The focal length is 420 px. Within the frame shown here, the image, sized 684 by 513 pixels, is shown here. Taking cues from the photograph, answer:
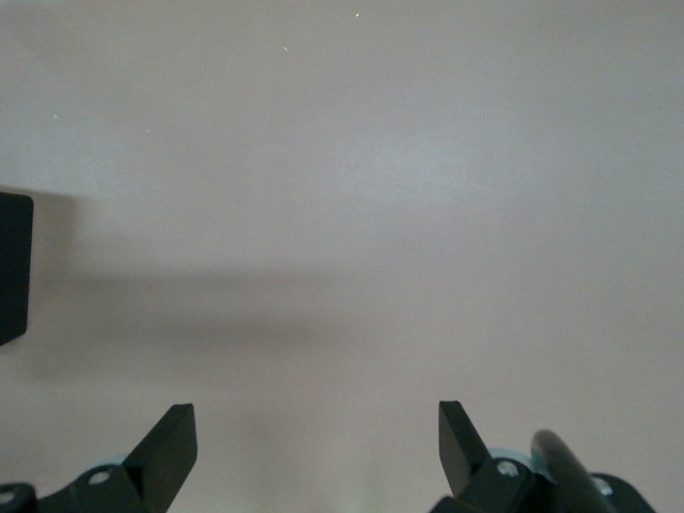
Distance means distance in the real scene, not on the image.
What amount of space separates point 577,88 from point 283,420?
0.690 meters

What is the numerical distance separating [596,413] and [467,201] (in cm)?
40.8

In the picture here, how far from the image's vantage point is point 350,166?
0.630 meters

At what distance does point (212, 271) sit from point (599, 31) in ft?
2.247

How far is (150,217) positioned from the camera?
25.33 inches

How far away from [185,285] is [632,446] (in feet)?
2.534

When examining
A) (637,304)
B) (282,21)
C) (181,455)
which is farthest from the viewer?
(637,304)

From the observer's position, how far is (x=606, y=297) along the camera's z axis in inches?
25.47

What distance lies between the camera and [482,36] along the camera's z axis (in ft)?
1.989

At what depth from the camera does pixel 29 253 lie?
2.097ft

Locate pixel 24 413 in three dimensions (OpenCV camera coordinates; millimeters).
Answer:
(-533, 257, 681)

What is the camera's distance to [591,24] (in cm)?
60.2

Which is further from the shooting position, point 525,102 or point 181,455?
point 525,102

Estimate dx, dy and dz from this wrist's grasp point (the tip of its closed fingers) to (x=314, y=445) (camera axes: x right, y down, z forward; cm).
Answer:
(-3.9, 25.0, 51.8)

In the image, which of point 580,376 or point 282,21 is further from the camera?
point 580,376

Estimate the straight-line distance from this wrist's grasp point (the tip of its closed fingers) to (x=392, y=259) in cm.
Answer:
49.2

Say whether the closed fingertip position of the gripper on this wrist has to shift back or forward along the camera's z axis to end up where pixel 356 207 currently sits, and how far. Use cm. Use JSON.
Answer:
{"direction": "forward", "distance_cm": 47.3}

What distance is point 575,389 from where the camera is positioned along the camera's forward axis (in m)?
0.664

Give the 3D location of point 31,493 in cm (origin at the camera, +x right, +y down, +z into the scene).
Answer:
(-7.8, 5.9, 10.3)

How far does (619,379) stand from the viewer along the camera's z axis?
0.661 m

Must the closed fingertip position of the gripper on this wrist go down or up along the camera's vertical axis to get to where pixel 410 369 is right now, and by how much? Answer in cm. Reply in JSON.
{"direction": "down", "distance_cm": 11.9}

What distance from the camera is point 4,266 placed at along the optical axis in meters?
0.589

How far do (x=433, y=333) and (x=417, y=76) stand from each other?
0.395 metres

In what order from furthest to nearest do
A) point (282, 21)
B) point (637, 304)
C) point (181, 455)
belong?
point (637, 304)
point (282, 21)
point (181, 455)

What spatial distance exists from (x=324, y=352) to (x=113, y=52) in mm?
559

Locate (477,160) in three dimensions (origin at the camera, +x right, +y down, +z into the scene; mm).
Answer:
(201, -148, 627)

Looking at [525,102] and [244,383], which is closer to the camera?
[525,102]
